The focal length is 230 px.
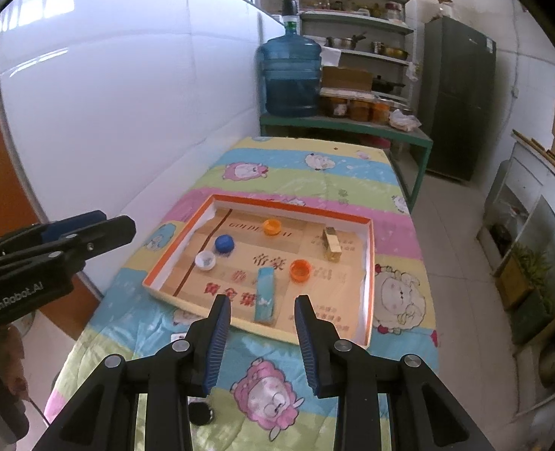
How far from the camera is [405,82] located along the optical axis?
5.041 ft

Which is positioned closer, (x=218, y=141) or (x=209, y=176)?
(x=209, y=176)

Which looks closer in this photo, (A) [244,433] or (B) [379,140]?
(A) [244,433]

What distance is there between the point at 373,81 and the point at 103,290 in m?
2.250

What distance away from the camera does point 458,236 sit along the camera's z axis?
1.151 meters

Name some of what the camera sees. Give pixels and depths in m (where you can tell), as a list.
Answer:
- black cap [201,413]: 0.172 m
- blue water jug [290,78]
- light-blue lighter [265,293]: 0.289 m
- white cap [205,260]: 0.336 m
- blue cap [224,242]: 0.351 m
- gold block [332,242]: 0.350 m

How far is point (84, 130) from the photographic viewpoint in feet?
0.740

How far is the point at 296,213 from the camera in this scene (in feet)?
1.348

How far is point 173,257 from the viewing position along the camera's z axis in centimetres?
34.0

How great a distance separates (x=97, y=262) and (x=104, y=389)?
0.335 metres

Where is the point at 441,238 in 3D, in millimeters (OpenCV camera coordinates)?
(984, 61, 1142)

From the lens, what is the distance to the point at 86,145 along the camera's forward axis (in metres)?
0.237

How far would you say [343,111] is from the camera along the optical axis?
957 millimetres

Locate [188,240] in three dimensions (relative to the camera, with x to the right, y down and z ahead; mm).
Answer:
(-150, 25, 373)

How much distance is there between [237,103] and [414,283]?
0.757 m

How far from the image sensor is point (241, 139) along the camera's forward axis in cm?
81.7

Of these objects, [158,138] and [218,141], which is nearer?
[158,138]

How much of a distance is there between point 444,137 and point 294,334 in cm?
208.6
